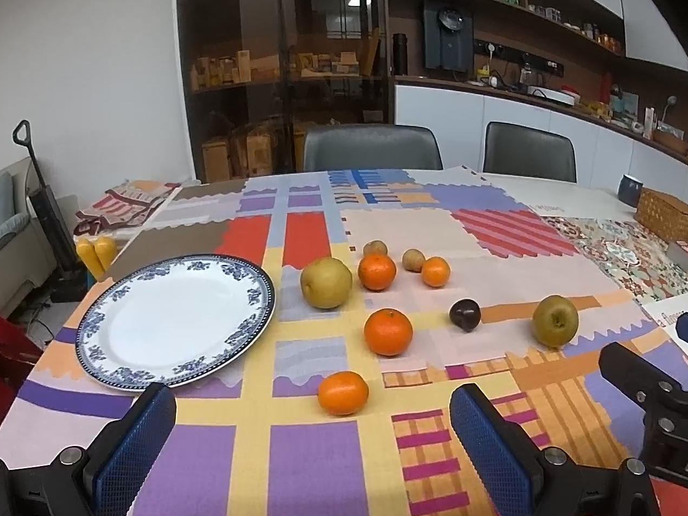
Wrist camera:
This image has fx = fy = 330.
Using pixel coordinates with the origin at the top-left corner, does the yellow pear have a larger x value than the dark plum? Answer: no
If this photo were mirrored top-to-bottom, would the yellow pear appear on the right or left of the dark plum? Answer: left
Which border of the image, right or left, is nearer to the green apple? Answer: right
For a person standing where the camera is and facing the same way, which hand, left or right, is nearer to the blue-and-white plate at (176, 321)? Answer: left
